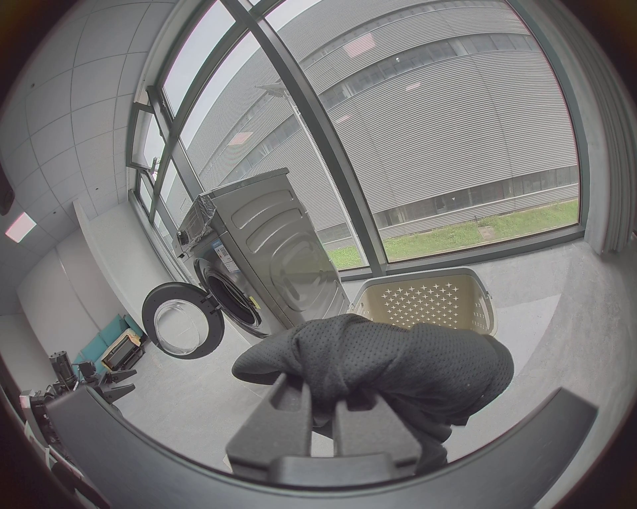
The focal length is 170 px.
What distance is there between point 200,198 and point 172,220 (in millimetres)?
2943

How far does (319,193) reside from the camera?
105.6 centimetres

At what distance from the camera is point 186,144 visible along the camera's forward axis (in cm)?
135.3

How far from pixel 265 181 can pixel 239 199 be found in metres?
0.144

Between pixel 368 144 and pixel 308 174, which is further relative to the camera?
pixel 308 174

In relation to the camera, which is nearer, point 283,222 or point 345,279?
point 283,222

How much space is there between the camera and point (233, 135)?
108.4cm

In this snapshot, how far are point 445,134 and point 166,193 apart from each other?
3.325 meters

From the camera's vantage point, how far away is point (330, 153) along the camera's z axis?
0.781 meters

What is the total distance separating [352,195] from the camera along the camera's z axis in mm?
855

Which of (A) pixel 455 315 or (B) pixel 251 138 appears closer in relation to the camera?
(A) pixel 455 315

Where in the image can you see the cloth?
[385,364]

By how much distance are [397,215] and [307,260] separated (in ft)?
2.040

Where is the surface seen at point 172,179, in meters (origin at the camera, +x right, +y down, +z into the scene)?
(-2.002, -1.007, 1.782)

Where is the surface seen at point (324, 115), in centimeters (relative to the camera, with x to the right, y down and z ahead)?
(3.2, -74.0, 76.9)

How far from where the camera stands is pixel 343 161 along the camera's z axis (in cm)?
83.5

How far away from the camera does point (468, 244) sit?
2.694 ft

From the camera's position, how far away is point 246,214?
0.493 metres
